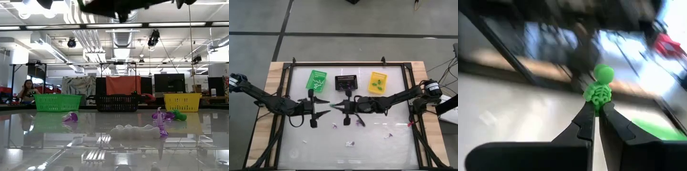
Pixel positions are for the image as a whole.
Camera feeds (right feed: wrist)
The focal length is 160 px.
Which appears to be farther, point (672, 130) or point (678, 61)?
point (678, 61)

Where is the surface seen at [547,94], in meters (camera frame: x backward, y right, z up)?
(-0.503, -0.077, -0.029)

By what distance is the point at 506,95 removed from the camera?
45.8 cm

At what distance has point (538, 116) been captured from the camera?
0.417 meters

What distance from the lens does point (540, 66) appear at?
630mm

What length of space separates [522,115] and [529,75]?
0.450ft

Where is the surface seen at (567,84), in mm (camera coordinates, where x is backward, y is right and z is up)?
(-554, -15, 3)

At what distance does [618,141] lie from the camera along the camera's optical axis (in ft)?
0.213

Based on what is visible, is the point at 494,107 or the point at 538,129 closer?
the point at 538,129

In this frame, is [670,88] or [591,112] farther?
[670,88]

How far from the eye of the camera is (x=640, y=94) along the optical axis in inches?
24.57

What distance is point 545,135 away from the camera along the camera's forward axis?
369 mm

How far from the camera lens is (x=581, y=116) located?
0.268 ft

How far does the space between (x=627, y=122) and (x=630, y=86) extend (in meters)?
0.653

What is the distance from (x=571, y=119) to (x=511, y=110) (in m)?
0.158

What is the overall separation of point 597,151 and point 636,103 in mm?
283

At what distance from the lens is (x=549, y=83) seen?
53.3cm
